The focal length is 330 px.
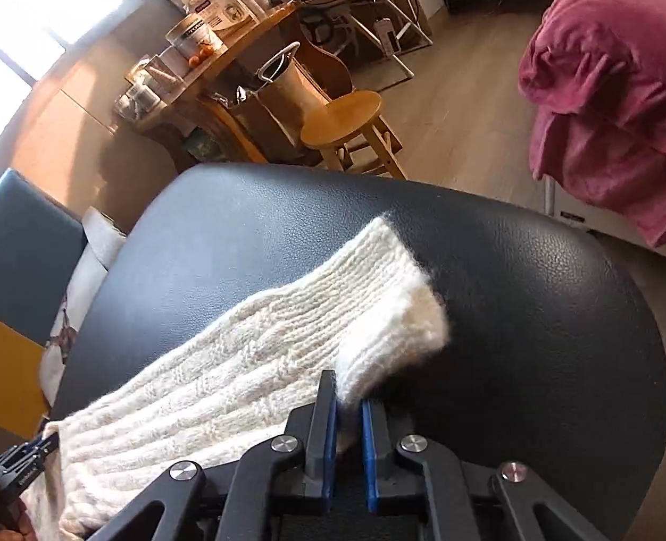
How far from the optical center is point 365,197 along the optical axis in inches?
7.77

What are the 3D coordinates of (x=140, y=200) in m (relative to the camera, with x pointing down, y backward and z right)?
(-0.274, -1.060, -0.721)

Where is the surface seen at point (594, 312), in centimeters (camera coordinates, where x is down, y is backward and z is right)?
(1.5, -10.3, 10.8)

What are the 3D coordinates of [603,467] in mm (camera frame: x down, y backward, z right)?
(70, -72, 99)

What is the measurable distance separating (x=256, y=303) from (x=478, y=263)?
11.7cm

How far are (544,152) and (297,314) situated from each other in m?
0.404

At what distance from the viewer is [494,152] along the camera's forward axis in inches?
30.58

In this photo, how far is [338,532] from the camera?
0.339ft

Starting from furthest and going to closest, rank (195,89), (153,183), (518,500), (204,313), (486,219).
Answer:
(153,183), (195,89), (204,313), (486,219), (518,500)

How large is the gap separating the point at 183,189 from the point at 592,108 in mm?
506

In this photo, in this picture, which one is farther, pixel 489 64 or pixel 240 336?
pixel 489 64

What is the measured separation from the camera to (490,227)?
0.147m

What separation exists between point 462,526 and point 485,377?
0.257 ft

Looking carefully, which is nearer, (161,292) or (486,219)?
(486,219)

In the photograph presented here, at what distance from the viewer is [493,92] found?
89.2 cm

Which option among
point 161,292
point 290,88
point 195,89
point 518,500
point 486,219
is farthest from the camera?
point 290,88

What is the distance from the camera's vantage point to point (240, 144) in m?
0.812

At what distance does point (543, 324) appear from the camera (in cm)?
11.2

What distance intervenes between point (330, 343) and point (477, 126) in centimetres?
95.1

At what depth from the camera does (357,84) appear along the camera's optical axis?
51.17 inches

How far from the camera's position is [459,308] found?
0.438 feet

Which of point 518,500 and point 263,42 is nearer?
point 518,500

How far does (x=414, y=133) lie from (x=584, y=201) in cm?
69.6
